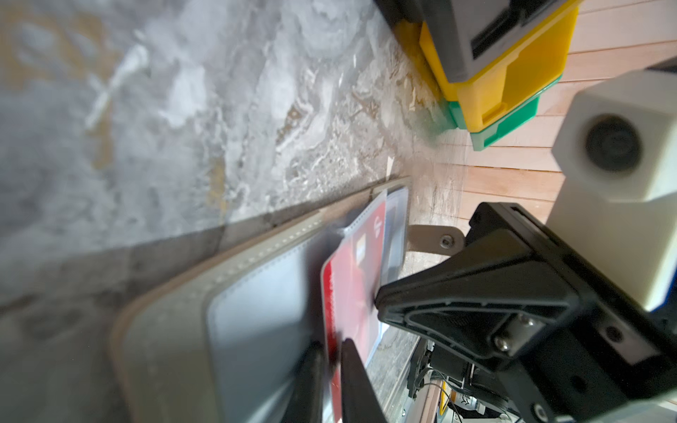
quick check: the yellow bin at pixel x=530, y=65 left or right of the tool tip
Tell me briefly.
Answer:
To reach the yellow bin at pixel x=530, y=65, the hand has to go right.
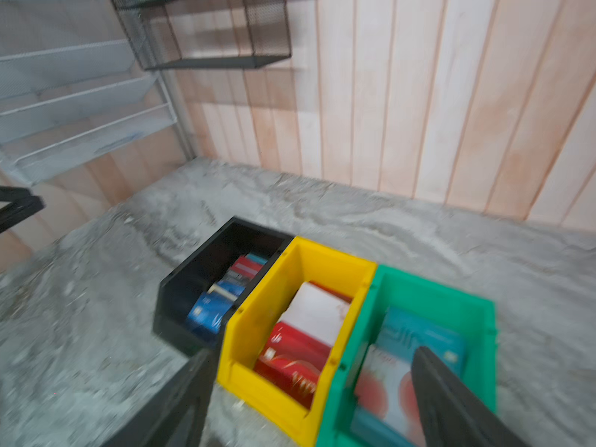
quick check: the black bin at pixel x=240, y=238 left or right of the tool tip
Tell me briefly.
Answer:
To reach the black bin at pixel x=240, y=238, the hand has to go left.
